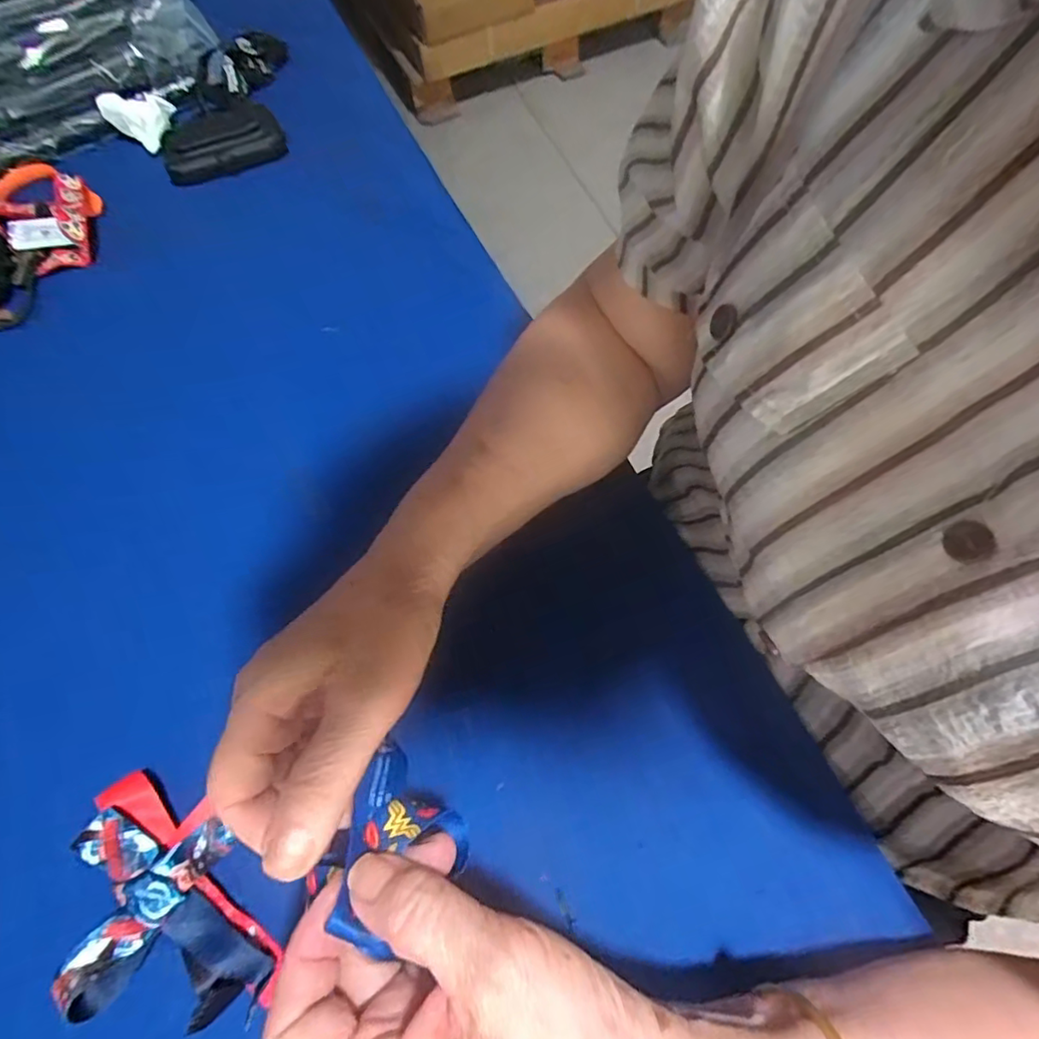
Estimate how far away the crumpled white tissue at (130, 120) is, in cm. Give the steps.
Edges: (95, 98), (162, 143)
Real size: about 7.9 cm
Size in the image = sqrt((162 - 95)^2 + (143 - 98)^2) = 81 px
Focal length: about 570 px
Distance = focal length * real size / size in the image = 570 * 7.9 / 81 = 55.6 cm
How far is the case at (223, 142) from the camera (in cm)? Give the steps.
Edges: (163, 163), (280, 126)
Real size: about 11.7 cm
Size in the image = sqrt((280 - 163)^2 + (163 - 126)^2) = 123 px
Distance = focal length * real size / size in the image = 570 * 11.7 / 123 = 54.2 cm
